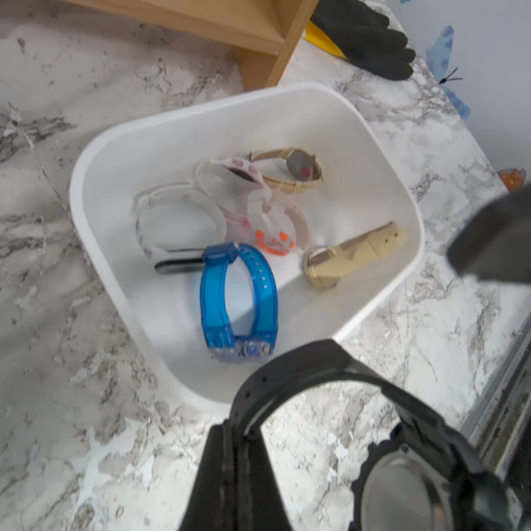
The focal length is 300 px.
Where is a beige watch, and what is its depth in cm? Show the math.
Location: (328, 264)
Opposite edges: (306, 275), (406, 237)
Size in the image = √((406 - 306)² + (275 - 237)²) = 107 px
Physical size ≈ 7.7 cm
Distance from the camera = focal length · physical size / size in the image = 300 · 7.7 / 107 = 21.6 cm
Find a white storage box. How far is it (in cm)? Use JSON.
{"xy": [148, 151], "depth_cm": 18.8}
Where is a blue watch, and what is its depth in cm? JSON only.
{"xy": [227, 345], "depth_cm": 18.1}
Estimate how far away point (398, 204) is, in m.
0.26
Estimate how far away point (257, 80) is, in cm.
27.8
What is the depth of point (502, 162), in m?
0.52
